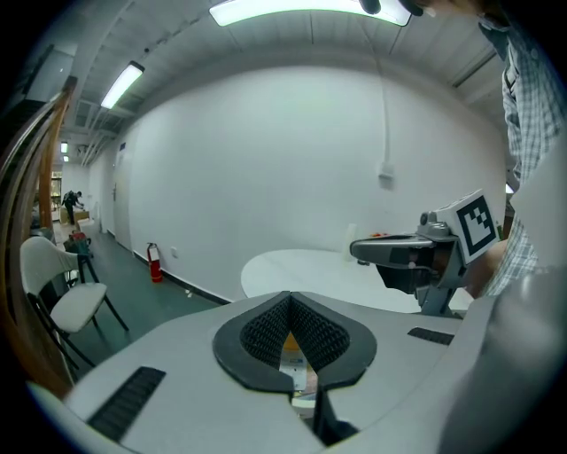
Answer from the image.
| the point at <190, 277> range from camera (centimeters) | 114.3 |
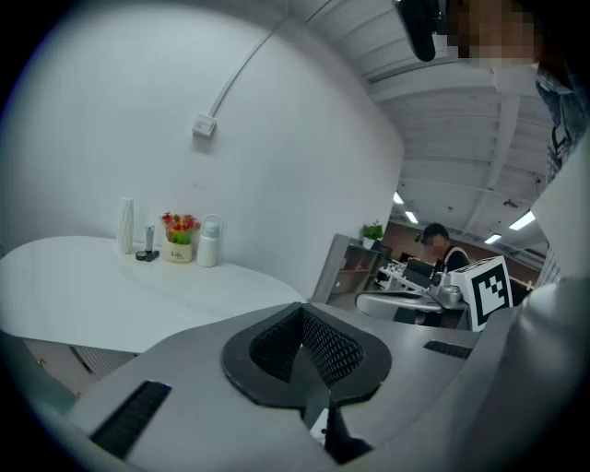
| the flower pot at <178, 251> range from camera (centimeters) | 44.5 |
